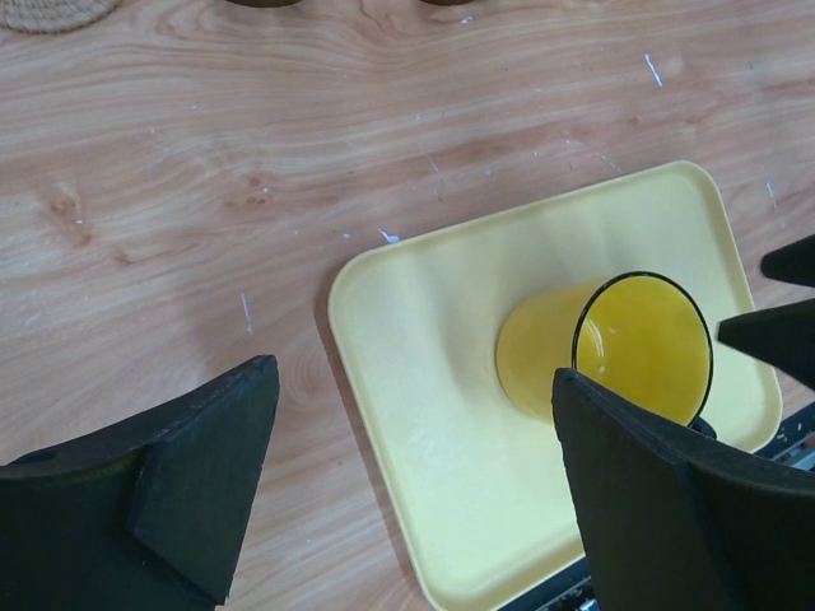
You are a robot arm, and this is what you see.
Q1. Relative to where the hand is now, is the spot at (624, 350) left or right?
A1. Right

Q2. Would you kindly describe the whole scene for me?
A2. A yellow mug lies on its side on a pale yellow tray, which rests on a surface with a wood-grain pattern. Dark gripper parts reach in from the bottom and right edges of the view. Parts of a few other items can be seen along the top edge, including something woven in the corner.

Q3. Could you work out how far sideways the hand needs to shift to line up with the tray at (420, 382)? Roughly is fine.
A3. Right 2 millimeters

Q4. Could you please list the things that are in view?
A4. In view are a yellow mug with a dark rim, a pale yellow tray, a wood-grain surface, dark gripper parts, part of a woven item, and the edges of two dark rounded objects at the top.

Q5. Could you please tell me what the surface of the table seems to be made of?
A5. It seems to be made of wood, or a laminate with a wood-grain look.

